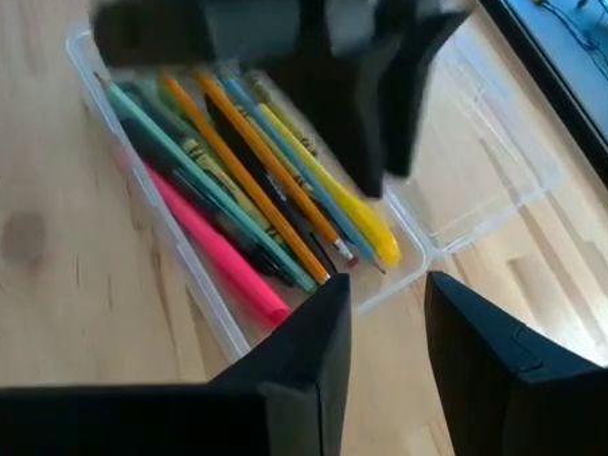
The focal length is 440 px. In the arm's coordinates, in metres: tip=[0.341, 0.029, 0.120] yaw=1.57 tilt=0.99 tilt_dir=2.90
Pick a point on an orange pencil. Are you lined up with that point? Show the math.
Orange pencil: at (248, 182)
Spot straight below the gripper: (276, 393)
Gap right in the image ≈ -0.030 m
Gap up in the image ≈ 0.106 m
Image right, in the arm's axes = (cos(yaw), sin(yaw)) = (cos(1.57), sin(1.57)) = (0.001, 1.000)
Image up, in the arm's axes = (-sin(yaw), cos(yaw)) = (-1.000, 0.001)
Move = gap right · image right + gap up · image up = -0.030 · (0.001, 1.000) + 0.106 · (-1.000, 0.001) = (-0.106, -0.030) m
Goal = tip + move = (0.341, 0.029) + (-0.106, -0.030) = (0.235, -0.001) m
Length of the move = √((-0.106)² + (-0.030)²) = 0.110 m
Lined up (within 0.02 m)? 0.110 ≥ 0.02, so no
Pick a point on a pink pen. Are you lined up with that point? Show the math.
Pink pen: at (257, 295)
Spot straight below the gripper: (276, 393)
Gap right in the image ≈ -0.016 m
Gap up in the image ≈ 0.042 m
Image right, in the arm's axes = (cos(yaw), sin(yaw)) = (cos(1.57), sin(1.57)) = (0.001, 1.000)
Image up, in the arm's axes = (-sin(yaw), cos(yaw)) = (-1.000, 0.001)
Move = gap right · image right + gap up · image up = -0.016 · (0.001, 1.000) + 0.042 · (-1.000, 0.001) = (-0.042, -0.016) m
Goal = tip + move = (0.341, 0.029) + (-0.042, -0.016) = (0.299, 0.013) m
Length of the move = √((-0.042)² + (-0.016)²) = 0.045 m
Lined up (within 0.02 m)? 0.045 ≥ 0.02, so no
